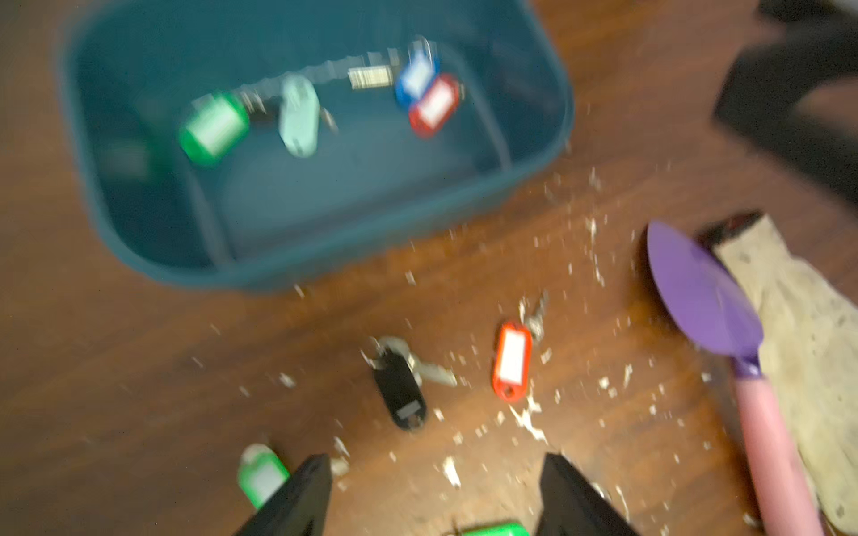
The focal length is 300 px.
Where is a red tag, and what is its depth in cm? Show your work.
Location: (436, 106)
Endpoints: (414, 130), (457, 80)
Size in pixels = √((457 - 414)² + (130 - 80)²) = 66 px
Physical size ≈ 5.3 cm
Distance from the camera = focal length · physical size / size in pixels = 300 · 5.3 / 66 = 24.1 cm
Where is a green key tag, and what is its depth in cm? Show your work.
Location: (299, 112)
Endpoints: (296, 156), (302, 76)
Size in pixels = √((302 - 296)² + (156 - 76)²) = 80 px
Physical size ≈ 5.9 cm
Distance from the camera = focal length · physical size / size in pixels = 300 · 5.9 / 80 = 22.1 cm
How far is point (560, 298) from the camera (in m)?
0.215
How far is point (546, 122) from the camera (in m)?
0.183
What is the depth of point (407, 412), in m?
0.184
